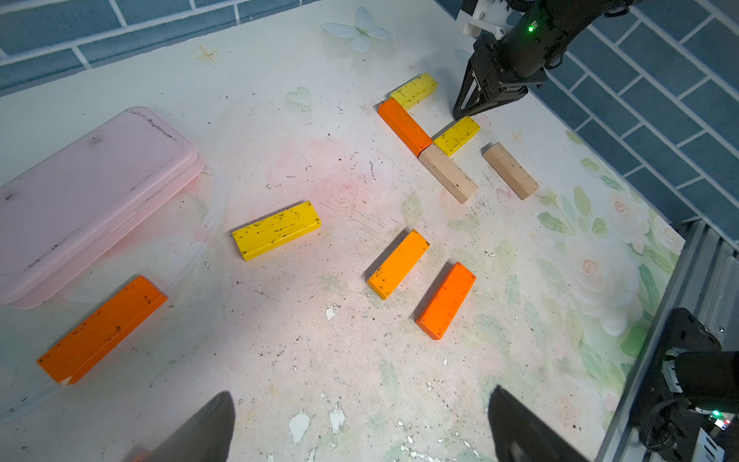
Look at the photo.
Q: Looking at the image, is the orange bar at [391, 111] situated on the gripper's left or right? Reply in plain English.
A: In the photo, the orange bar at [391, 111] is found to the right of the gripper.
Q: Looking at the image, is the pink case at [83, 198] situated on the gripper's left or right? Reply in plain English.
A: In the photo, the pink case at [83, 198] is found to the left of the gripper.
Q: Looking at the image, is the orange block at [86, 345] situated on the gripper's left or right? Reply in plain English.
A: In the photo, the orange block at [86, 345] is found to the left of the gripper.
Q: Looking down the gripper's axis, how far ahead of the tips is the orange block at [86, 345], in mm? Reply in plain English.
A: The remaining forward travel before the fingers are even with the orange block at [86, 345] is 93 millimetres.
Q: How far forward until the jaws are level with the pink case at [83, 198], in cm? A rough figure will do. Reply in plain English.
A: Ignoring sideways offset, the pink case at [83, 198] is ahead of the fingertips along the approach axis by 17 centimetres.
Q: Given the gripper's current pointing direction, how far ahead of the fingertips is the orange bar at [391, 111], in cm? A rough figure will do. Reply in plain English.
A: The forward distance from the fingertips along the gripper's axis to the orange bar at [391, 111] is 34 centimetres.
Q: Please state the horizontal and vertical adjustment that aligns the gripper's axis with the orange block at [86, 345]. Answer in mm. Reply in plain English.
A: To center the orange block at [86, 345] on the tool axis, the gripper moves 228 millimetres left and 76 millimetres down.
